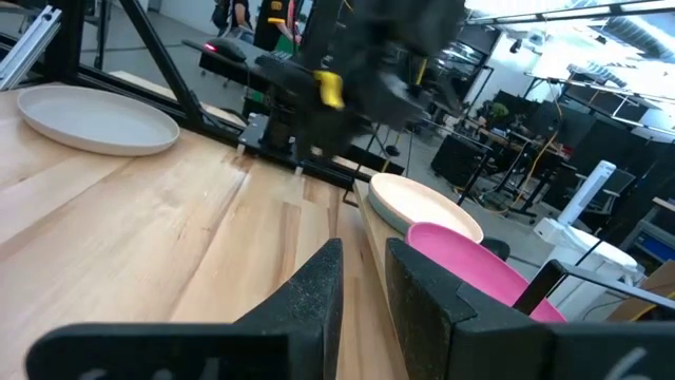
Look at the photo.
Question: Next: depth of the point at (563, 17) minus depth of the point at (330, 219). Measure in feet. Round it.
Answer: 11 ft

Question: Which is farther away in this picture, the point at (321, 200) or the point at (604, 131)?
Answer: The point at (604, 131)

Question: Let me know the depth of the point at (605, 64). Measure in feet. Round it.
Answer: 14 ft

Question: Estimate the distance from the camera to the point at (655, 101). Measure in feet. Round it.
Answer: 13 ft

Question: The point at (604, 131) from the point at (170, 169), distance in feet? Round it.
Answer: 15 ft

